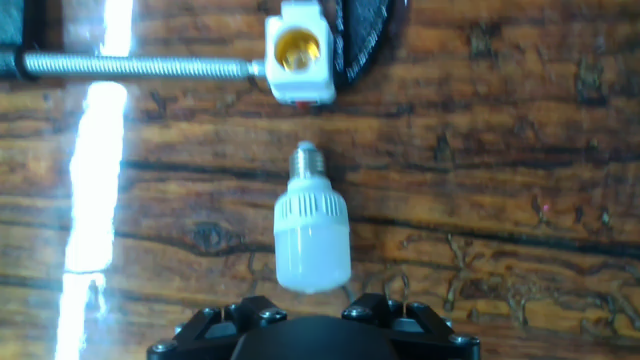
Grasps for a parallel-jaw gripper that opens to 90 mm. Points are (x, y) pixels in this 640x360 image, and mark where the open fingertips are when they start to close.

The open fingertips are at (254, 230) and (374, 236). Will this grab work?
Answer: Yes

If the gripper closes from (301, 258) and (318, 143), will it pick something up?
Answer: No

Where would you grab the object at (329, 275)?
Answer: [[262, 214], [364, 211]]

